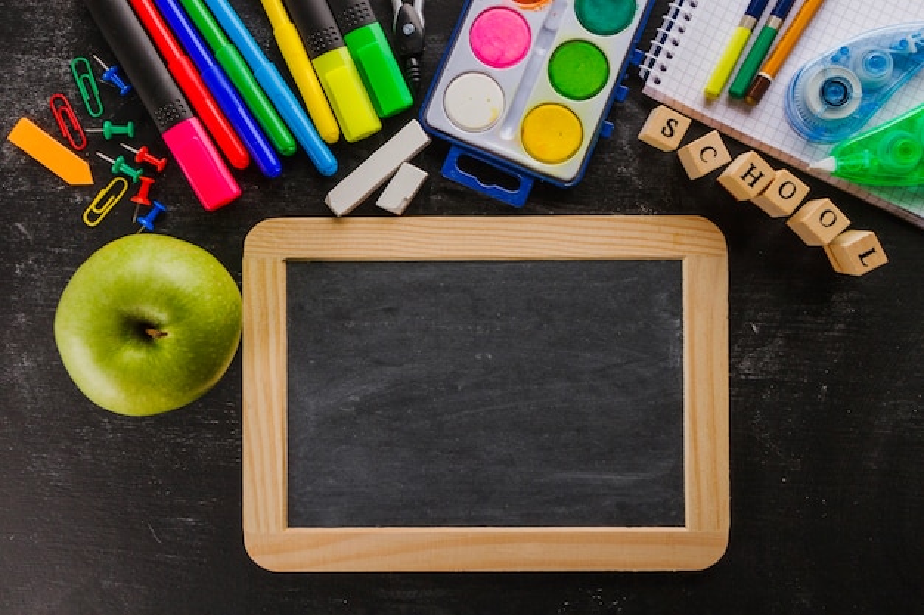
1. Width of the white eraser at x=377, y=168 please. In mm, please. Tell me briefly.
Maybe 13 millimetres.
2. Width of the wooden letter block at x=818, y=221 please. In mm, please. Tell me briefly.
Maybe 20 millimetres.
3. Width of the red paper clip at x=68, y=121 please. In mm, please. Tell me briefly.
Maybe 9 millimetres.
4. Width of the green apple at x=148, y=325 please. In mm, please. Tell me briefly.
Maybe 78 millimetres.
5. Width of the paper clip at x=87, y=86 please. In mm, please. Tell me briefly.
Maybe 8 millimetres.
